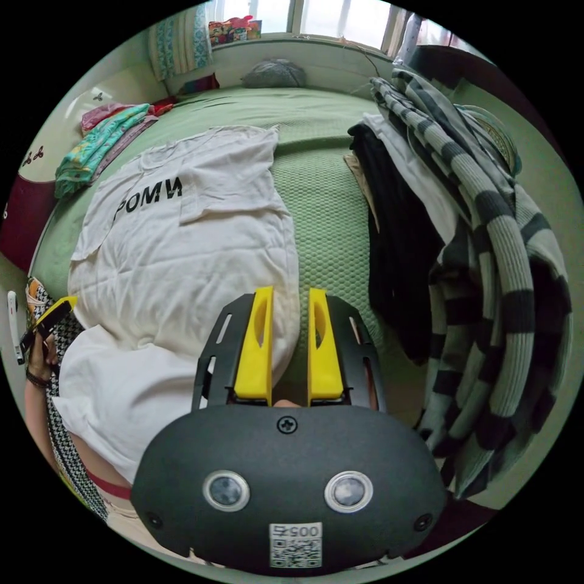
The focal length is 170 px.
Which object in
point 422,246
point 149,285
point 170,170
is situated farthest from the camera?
point 170,170

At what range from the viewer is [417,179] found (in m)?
0.083

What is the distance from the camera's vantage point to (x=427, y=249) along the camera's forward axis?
3.97 inches

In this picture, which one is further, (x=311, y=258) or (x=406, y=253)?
(x=311, y=258)

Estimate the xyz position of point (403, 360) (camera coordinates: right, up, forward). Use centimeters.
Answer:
(12.7, -7.5, 16.4)

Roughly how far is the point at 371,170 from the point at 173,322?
0.929 feet

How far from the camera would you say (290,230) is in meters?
0.190

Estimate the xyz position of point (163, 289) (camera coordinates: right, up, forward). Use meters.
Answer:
(-0.153, 0.007, 0.166)

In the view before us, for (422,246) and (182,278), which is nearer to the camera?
(422,246)

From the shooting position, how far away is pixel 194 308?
6.44 inches

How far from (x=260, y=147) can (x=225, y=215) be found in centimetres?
14.1

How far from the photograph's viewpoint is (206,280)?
6.70 inches

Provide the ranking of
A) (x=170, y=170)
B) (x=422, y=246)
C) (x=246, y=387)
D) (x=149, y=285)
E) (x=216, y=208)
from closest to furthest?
(x=246, y=387) < (x=422, y=246) < (x=149, y=285) < (x=216, y=208) < (x=170, y=170)

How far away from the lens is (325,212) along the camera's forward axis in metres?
0.201

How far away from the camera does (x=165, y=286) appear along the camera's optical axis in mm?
167

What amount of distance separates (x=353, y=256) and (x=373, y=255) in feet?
0.076

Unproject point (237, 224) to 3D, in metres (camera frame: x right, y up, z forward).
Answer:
(-0.069, 0.087, 0.192)

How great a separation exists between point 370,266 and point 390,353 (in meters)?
0.099

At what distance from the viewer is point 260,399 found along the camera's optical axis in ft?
0.192

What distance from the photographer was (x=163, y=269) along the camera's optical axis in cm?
17.2

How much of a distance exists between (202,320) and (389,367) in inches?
8.32

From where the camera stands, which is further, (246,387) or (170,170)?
(170,170)

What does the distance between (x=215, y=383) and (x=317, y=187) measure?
251 millimetres
